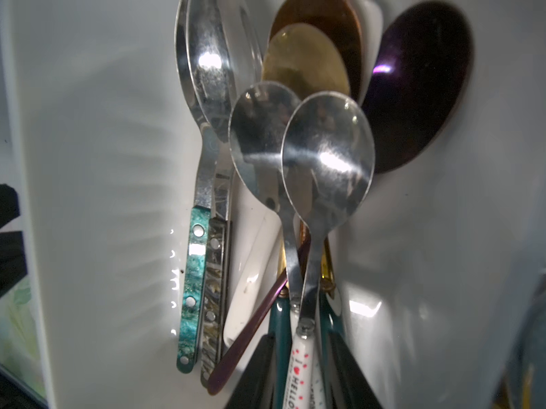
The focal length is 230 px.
> Of the two, pixel x=376, y=17 and pixel x=151, y=312, which is closest to the camera? Answer in JSON.
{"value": "pixel x=376, y=17"}
> What is the distance between pixel x=231, y=187 and pixel x=375, y=34, measured point to point? In millimetres, please. Answer in JSON.
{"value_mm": 86}
> Which one is closer to the lens, pixel x=419, y=26 or pixel x=75, y=279, in this image? Answer in JSON.
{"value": "pixel x=419, y=26"}
> what depth is pixel x=140, y=220 at
In millimetres, please. Answer in JSON.
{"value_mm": 140}
> Please determine whether pixel x=375, y=34 is closer to the camera than pixel x=231, y=187. Answer in JSON.
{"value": true}
